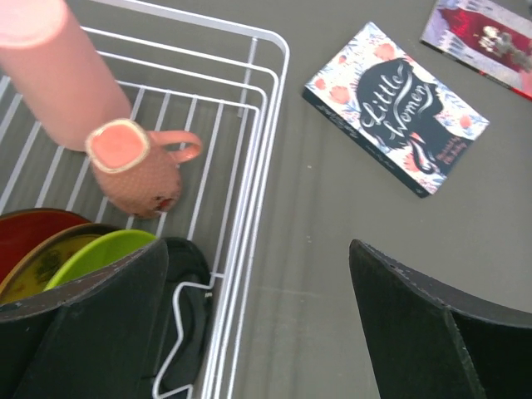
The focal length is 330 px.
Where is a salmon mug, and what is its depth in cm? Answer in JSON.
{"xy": [137, 174], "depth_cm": 25.1}
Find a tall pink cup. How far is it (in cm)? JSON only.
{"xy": [52, 62], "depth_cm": 23.4}
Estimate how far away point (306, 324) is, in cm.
33.5
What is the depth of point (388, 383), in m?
0.102
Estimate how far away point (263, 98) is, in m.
0.380
